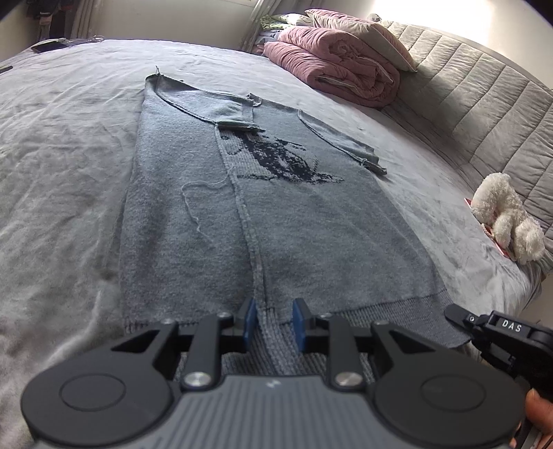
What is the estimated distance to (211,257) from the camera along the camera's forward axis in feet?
0.576

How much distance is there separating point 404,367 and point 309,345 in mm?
43

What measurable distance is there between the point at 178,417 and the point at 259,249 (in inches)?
5.93

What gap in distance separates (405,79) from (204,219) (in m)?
1.347

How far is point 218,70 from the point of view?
65.0cm

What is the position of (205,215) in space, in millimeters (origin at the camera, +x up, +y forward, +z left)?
(23, 202, 54)

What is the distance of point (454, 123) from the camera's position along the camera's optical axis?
2.624 feet

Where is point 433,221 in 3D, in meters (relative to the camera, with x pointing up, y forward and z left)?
(0.039, 0.390, -0.282)

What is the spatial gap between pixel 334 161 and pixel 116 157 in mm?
306

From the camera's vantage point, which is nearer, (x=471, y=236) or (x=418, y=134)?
(x=471, y=236)

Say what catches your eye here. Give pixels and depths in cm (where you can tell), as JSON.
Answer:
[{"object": "grey knitted sweater", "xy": [194, 207], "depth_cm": 20.5}, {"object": "bed", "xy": [59, 114]}]

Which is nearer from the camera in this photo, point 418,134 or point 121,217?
point 121,217

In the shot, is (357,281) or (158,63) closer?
(357,281)

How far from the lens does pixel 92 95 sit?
1.020 ft

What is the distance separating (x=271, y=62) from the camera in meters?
1.147

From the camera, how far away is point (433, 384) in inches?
1.98

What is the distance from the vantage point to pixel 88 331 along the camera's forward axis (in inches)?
4.54

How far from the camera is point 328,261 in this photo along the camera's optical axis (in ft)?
0.697
